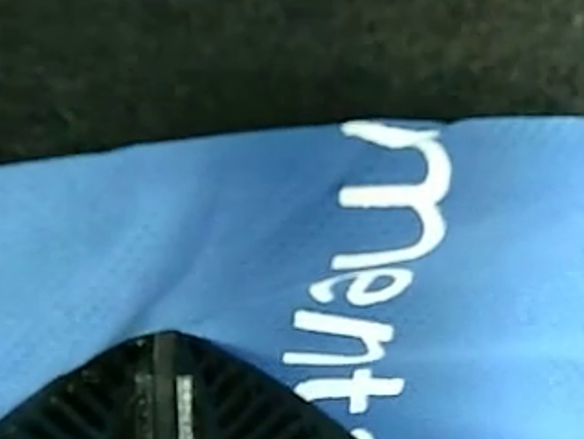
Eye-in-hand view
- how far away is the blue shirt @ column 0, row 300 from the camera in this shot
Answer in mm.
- 116 mm from the camera.
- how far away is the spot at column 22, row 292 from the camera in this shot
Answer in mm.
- 116 mm from the camera.
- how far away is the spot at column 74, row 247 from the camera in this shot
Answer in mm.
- 115 mm from the camera.
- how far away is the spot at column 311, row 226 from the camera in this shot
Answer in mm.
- 122 mm from the camera.
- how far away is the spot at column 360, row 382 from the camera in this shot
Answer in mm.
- 137 mm from the camera.
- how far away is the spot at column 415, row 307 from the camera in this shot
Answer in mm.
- 133 mm from the camera.
